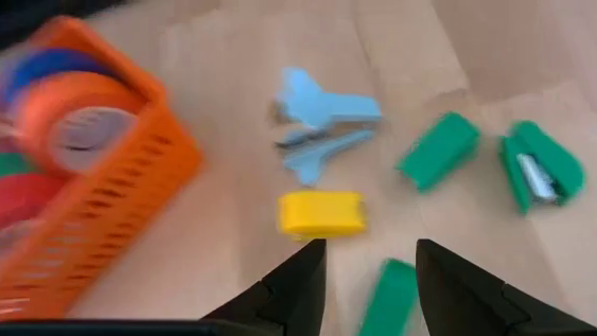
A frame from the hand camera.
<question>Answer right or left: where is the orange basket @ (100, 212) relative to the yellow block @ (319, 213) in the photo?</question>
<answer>left</answer>
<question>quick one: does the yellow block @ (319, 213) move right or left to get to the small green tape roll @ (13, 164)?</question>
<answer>left</answer>
